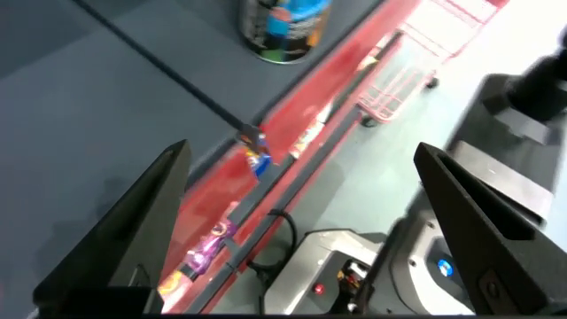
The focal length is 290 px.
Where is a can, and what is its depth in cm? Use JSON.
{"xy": [282, 23], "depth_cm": 21.2}
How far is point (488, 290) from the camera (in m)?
0.09
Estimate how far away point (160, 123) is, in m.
0.20
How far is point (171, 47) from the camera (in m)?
0.23
